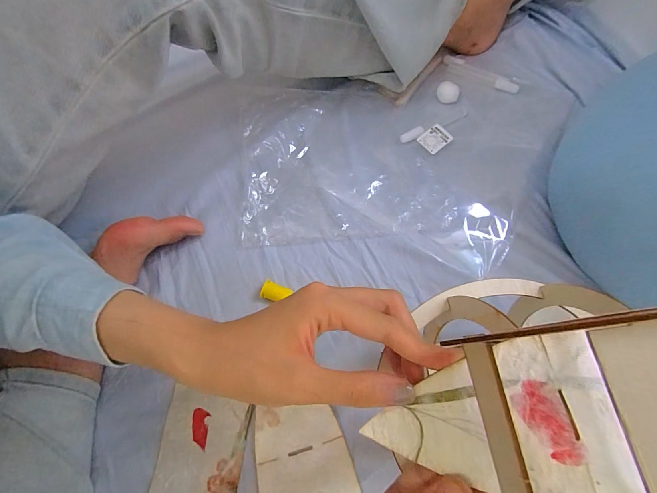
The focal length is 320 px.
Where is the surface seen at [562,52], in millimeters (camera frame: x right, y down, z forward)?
(325, -270, 446)

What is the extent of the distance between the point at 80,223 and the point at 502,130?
0.54m

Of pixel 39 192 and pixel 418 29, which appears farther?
pixel 418 29

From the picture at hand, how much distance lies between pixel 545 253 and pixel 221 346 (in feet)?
1.18

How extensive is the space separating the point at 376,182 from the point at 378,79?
0.15m

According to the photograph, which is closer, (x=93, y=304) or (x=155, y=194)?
(x=93, y=304)

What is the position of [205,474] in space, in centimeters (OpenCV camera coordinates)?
(-11.0, 20.5, 28.8)

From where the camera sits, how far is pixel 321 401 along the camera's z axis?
0.17 m

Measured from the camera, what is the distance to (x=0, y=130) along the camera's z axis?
244 mm

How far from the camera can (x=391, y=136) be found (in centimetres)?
42.2

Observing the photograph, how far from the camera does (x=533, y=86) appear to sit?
1.450 ft

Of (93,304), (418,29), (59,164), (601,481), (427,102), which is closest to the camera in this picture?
(601,481)

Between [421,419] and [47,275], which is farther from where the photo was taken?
[47,275]

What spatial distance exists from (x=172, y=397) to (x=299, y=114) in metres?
0.36

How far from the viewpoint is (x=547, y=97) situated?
0.43 metres

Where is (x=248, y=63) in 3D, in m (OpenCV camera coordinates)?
(-0.089, -0.205, 0.358)

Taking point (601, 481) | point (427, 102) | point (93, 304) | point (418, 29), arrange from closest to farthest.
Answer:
1. point (601, 481)
2. point (93, 304)
3. point (418, 29)
4. point (427, 102)

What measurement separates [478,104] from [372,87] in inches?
5.79

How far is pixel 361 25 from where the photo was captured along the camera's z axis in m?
0.36

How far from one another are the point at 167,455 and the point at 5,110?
315 millimetres

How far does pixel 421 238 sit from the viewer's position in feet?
1.22

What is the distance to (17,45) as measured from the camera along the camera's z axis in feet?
0.72

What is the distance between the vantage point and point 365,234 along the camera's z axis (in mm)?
375
